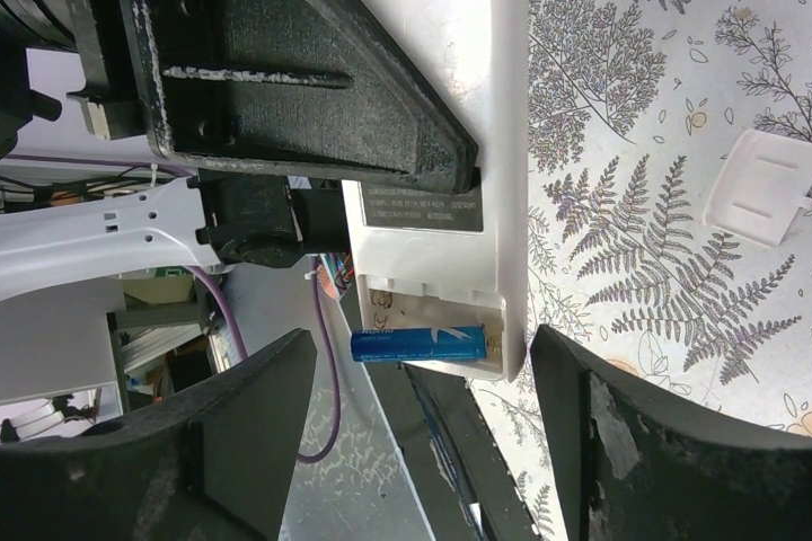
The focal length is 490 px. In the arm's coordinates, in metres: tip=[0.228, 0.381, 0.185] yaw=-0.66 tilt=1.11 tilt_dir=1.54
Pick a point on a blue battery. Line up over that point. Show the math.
Blue battery: pixel (455, 343)
Going straight down, the gripper lands at: (422, 335)
Error right in the image ~ 0.009 m
Error up in the image ~ -0.002 m
Image right, in the arm's axes = (cos(yaw), sin(yaw)) = (cos(-0.66), sin(-0.66)) = (0.790, -0.613)
Image up, in the arm's axes = (-sin(yaw), cos(yaw)) = (0.613, 0.790)
Move = error right * image right + error up * image up = 0.009 * (0.790, -0.613) + (-0.002) * (0.613, 0.790) = (0.006, -0.007) m
Target = tip + move = (0.228, 0.381) + (0.006, -0.007) = (0.234, 0.374) m
Distance to move = sqrt(0.006**2 + (-0.007)**2) = 0.009 m
Lined up before moving (within 0.02 m)? 0.009 < 0.02, so yes
